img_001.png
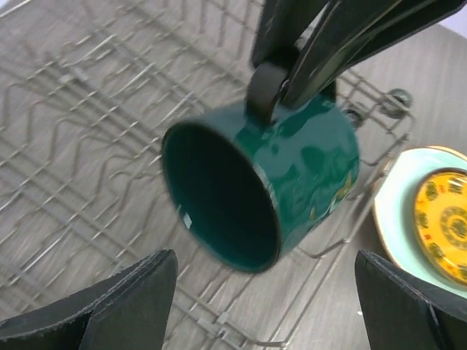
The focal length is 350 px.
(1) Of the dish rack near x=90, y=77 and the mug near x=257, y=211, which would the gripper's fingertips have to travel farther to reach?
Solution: the dish rack
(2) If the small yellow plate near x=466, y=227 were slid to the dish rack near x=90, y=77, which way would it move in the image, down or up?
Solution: up
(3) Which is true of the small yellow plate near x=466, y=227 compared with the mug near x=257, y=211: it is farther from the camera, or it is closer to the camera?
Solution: farther
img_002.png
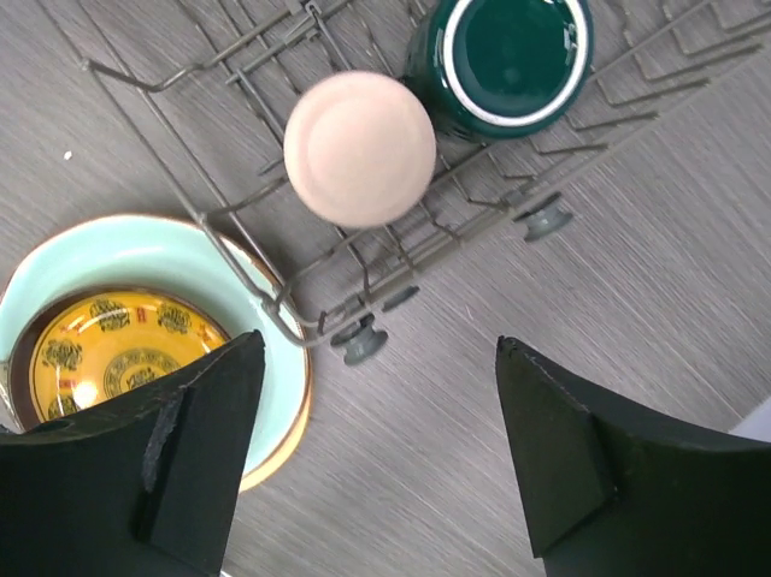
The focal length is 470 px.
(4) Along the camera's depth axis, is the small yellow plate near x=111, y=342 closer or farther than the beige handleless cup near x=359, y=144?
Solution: farther
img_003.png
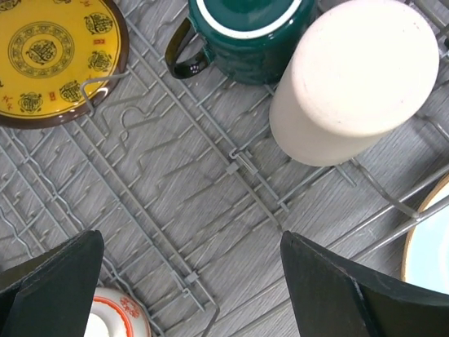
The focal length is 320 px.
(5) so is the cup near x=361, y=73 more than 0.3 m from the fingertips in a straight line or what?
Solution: nope
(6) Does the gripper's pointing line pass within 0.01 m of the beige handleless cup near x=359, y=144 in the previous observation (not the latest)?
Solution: nope
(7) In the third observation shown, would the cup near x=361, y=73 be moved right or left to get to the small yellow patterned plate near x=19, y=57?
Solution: left
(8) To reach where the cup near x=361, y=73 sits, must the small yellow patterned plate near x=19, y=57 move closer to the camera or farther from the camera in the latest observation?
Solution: closer
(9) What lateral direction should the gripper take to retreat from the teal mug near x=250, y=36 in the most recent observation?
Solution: left
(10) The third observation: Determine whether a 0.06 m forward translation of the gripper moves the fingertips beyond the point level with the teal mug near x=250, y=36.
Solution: nope
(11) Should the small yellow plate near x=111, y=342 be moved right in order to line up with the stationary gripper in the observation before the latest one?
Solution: yep
